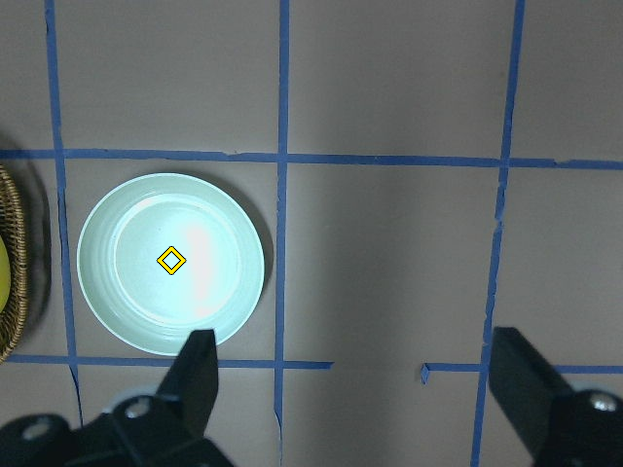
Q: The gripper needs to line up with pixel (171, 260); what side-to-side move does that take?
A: left by 18.3 cm
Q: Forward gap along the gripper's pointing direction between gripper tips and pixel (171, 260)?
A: ~33.3 cm
